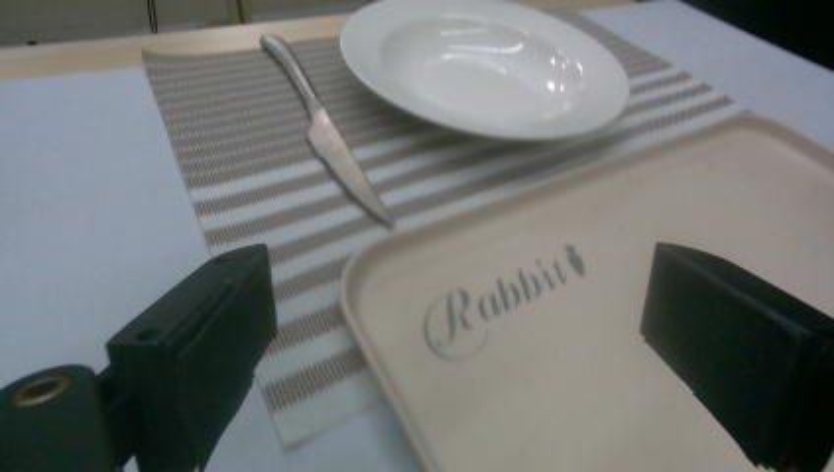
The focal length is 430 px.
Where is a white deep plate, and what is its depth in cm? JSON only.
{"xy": [482, 63], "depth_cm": 35.6}
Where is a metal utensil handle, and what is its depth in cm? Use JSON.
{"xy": [276, 46], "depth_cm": 33.7}
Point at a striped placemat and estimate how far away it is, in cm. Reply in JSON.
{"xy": [268, 197], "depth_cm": 23.4}
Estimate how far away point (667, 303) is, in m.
0.085
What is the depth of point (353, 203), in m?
0.239
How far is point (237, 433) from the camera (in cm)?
15.4
